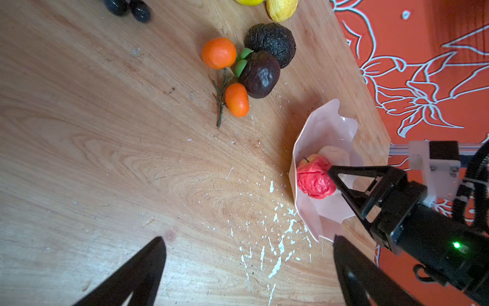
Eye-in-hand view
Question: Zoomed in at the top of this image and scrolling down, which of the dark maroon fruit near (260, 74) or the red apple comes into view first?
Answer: the dark maroon fruit

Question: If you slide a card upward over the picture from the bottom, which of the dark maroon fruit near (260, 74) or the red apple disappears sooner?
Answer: the red apple

